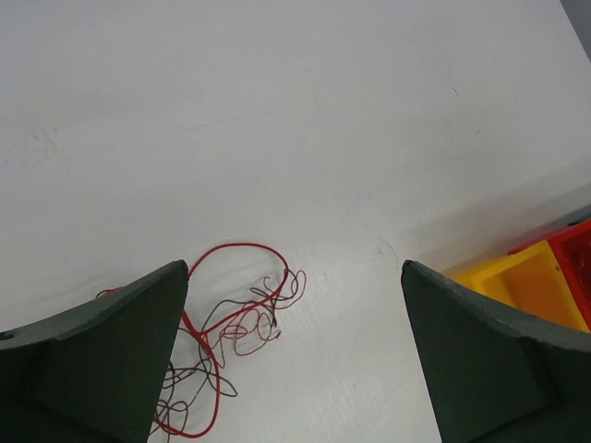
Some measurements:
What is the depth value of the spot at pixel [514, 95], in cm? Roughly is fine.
55cm

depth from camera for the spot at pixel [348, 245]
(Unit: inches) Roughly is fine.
17in

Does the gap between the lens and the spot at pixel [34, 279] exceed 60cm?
no

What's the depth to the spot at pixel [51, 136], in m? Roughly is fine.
0.39m

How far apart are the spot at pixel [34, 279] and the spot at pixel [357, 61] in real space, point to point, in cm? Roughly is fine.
47cm

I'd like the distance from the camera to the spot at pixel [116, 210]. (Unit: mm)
388mm

